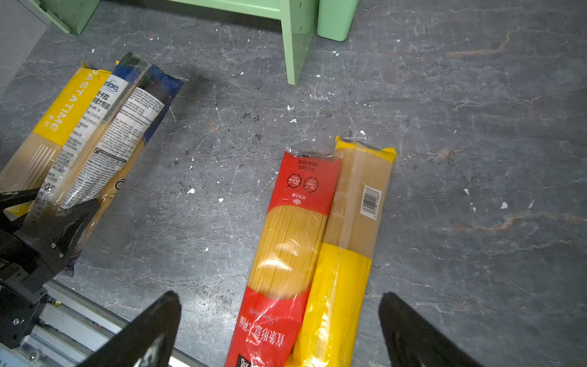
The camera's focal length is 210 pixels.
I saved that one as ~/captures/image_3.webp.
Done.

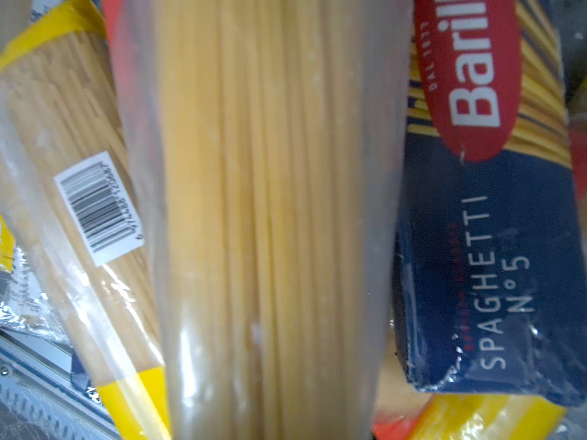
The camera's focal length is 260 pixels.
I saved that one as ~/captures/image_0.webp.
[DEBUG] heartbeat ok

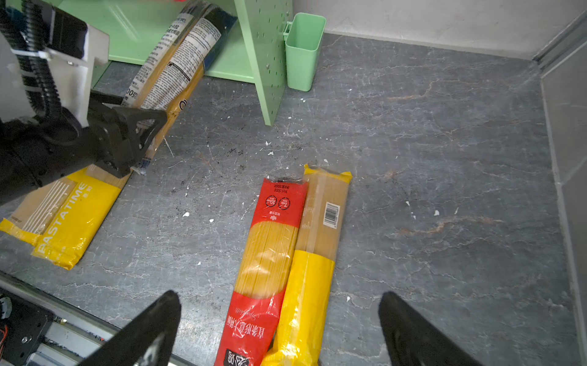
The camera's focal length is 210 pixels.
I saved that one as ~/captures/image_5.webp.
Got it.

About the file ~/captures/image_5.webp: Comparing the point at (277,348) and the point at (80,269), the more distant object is the point at (80,269).
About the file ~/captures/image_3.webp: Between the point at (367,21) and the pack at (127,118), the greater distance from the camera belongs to the point at (367,21).
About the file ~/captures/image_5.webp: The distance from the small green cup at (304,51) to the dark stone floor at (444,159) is 0.325 metres.
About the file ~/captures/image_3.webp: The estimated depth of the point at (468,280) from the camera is 0.265 metres.
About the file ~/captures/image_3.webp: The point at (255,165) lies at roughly 0.330 metres from the camera.
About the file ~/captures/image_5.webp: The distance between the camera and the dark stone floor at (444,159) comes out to 0.391 metres.
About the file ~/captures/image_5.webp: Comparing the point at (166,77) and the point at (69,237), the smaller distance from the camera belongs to the point at (166,77).
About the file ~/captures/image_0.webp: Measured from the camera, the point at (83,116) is 0.101 metres away.
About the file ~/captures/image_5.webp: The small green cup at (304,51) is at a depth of 0.373 metres.
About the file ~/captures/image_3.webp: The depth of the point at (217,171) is 0.333 metres.
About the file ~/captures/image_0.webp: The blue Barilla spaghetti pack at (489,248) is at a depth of 0.108 metres.
